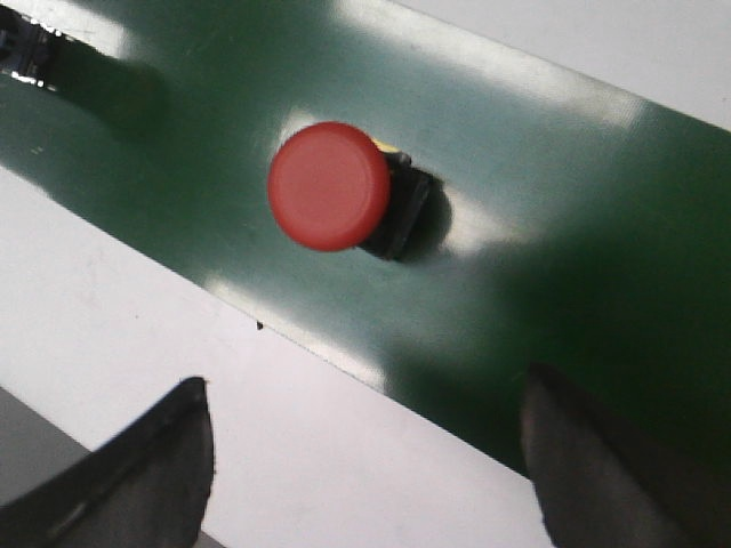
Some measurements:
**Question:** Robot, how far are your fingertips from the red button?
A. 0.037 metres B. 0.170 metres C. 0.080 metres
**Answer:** C. 0.080 metres

